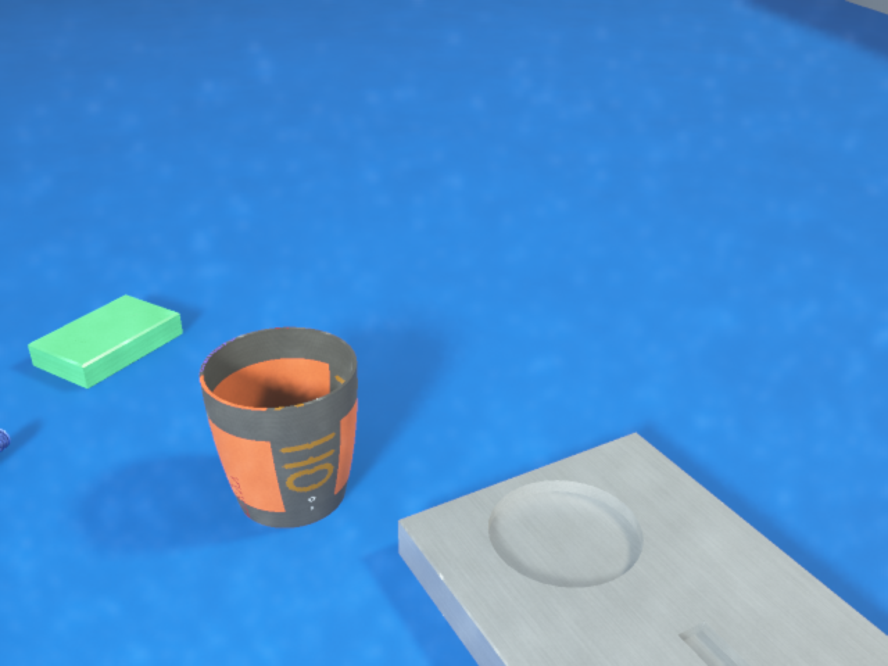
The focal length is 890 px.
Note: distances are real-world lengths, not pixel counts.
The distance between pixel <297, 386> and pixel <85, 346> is 10.9 centimeters.
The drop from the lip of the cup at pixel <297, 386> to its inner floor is 4.1 centimeters.
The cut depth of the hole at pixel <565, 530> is 0.4 centimeters.
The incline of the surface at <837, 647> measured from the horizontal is 0 degrees.
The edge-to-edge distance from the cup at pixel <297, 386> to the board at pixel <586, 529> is 2.6 centimeters.
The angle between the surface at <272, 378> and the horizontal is 85 degrees.
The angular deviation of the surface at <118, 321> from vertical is 90 degrees.
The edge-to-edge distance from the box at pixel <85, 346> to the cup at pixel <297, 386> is 8.6 centimeters.
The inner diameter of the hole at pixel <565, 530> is 4.5 centimeters.
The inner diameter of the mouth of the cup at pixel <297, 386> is 4.5 centimeters.
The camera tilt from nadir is 60 degrees.
